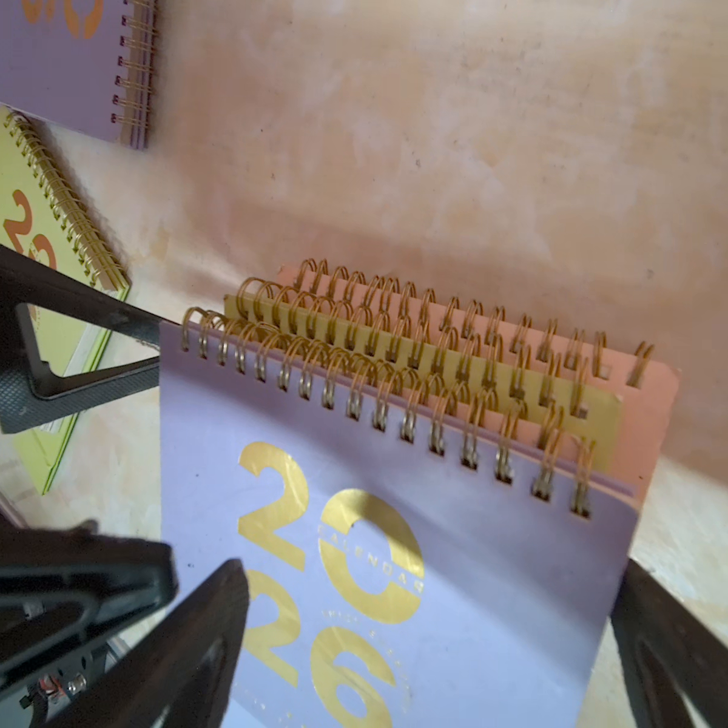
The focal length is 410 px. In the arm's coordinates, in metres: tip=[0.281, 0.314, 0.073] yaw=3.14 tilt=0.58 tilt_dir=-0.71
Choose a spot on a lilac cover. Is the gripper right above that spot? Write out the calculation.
Lilac cover: at (491, 656)
Where the gripper would land: (441, 563)
Error right in the picture ≈ 0.013 m
Error up in the picture ≈ -0.020 m
Picture right, in the arm's axes = (cos(yaw), sin(yaw)) = (cos(3.14), sin(3.14)) = (-1.000, 0.002)
Picture up, in the arm's axes = (-sin(yaw), cos(yaw)) = (-0.002, -1.000)
Move = error right × picture right + error up × picture up = 0.013 × (-1.000, 0.002) + (-0.020) × (-0.002, -1.000) = (-0.013, 0.020) m
Target = tip + move = (0.281, 0.314) + (-0.013, 0.020) = (0.268, 0.334) m
Distance to move = √((-0.013)² + 0.020²) = 0.024 m
Lined up (within 0.02 m)? 0.024 ≥ 0.02, so no
